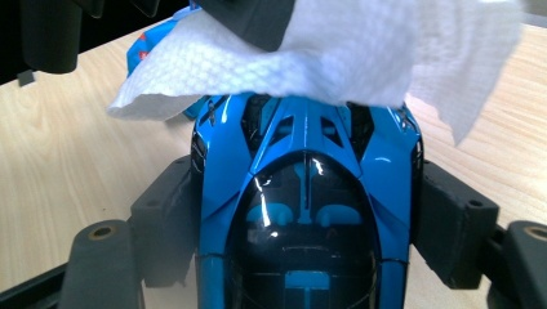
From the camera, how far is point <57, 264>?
8.2 in
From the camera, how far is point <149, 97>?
3.6 in
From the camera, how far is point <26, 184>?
10.6 in
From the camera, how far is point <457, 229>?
2.6 in
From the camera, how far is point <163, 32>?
11.5 in
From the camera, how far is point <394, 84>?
3.0 in
